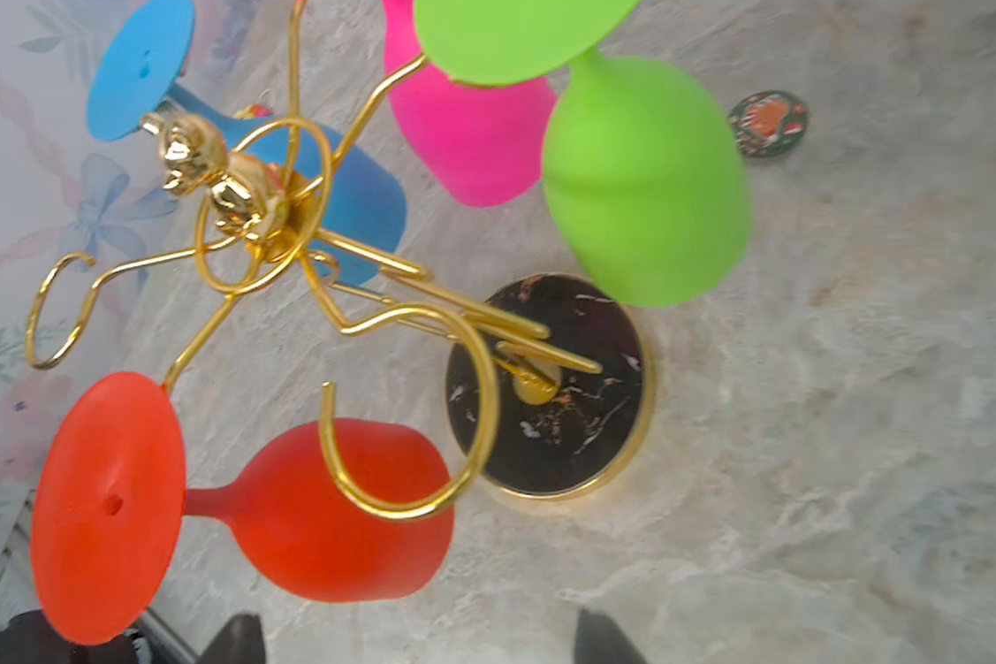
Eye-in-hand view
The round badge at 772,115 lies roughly 45.0 centimetres from the fingertips.
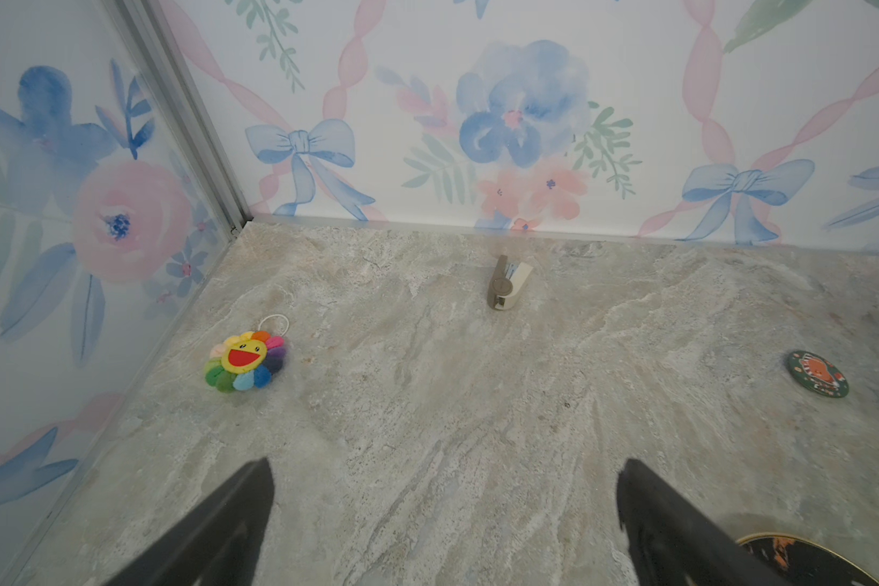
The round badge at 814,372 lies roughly 44.9 centimetres from the fingertips.
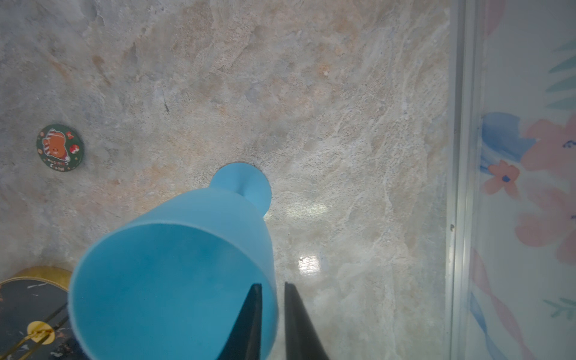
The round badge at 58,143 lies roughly 29.0 centimetres from the fingertips.
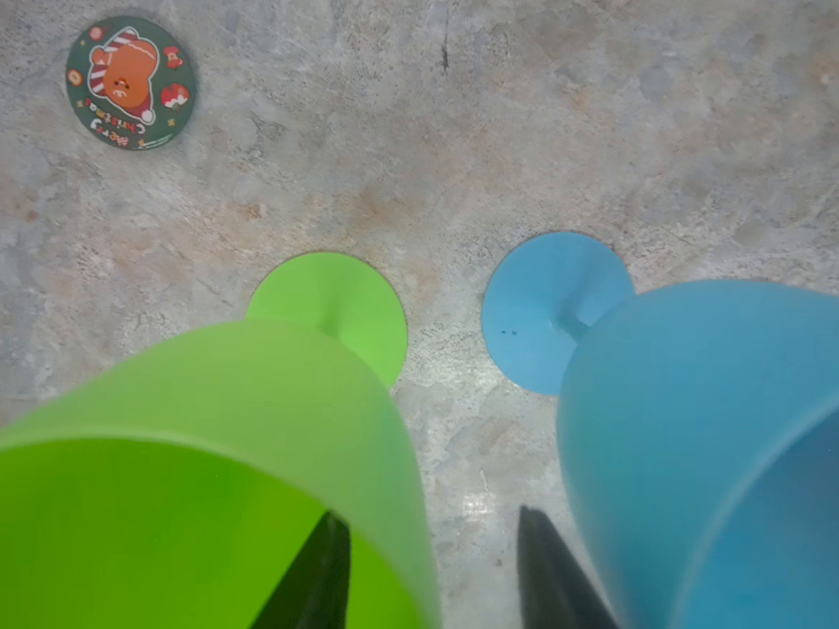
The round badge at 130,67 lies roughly 20.3 centimetres from the fingertips.
